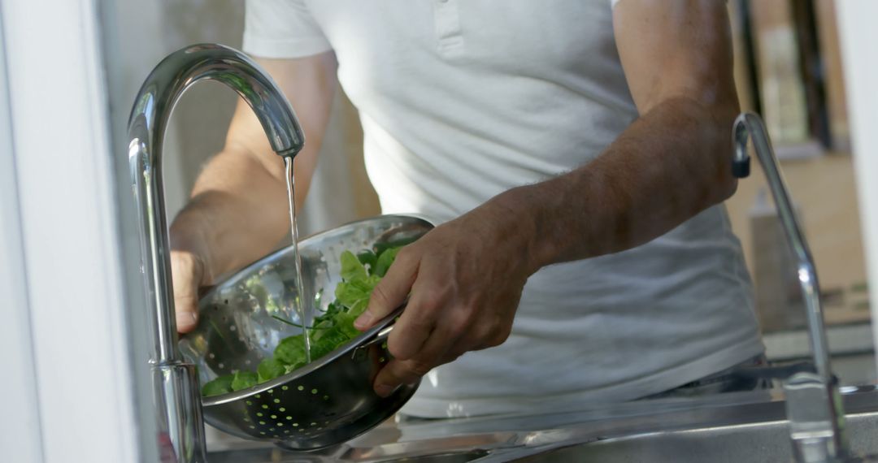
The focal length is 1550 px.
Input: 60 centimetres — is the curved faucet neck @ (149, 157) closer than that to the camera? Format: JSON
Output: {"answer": false}
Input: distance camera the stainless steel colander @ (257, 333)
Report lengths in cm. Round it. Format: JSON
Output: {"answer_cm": 133}
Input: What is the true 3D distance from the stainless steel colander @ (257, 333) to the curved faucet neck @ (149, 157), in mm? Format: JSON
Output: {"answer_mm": 258}
